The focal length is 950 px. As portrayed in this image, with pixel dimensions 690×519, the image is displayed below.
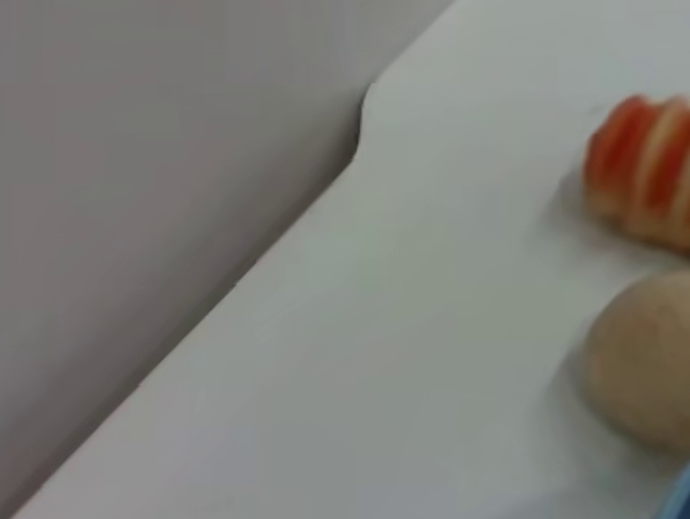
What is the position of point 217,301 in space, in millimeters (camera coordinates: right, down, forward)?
(-57, 19, 432)

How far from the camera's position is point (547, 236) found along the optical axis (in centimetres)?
39.3

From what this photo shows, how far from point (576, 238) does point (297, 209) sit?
0.445ft

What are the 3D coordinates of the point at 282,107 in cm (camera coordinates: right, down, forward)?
(-2.7, -6.6, 41.4)

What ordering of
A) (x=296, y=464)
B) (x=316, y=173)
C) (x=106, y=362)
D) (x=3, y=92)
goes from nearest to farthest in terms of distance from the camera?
(x=3, y=92) → (x=296, y=464) → (x=106, y=362) → (x=316, y=173)

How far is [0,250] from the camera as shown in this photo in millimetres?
316

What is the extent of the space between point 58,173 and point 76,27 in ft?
0.17

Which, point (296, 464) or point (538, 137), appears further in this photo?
point (538, 137)

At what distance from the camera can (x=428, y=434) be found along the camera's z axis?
340 millimetres

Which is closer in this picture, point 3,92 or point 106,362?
point 3,92

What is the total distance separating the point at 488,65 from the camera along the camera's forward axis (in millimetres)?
467

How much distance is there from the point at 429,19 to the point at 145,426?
0.26 metres

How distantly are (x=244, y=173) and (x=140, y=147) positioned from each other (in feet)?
0.23

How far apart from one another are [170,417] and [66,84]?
4.99 inches

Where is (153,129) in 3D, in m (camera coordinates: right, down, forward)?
(-0.070, -0.048, 0.352)

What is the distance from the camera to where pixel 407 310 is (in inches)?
14.79

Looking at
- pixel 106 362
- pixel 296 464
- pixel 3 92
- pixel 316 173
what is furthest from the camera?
pixel 316 173

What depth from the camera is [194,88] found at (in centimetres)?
36.1

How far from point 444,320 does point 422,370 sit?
0.03 m

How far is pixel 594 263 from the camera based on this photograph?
0.38 meters

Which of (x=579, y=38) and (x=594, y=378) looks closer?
(x=594, y=378)

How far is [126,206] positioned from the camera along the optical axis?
35.7 centimetres

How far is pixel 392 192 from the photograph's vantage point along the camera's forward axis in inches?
16.47
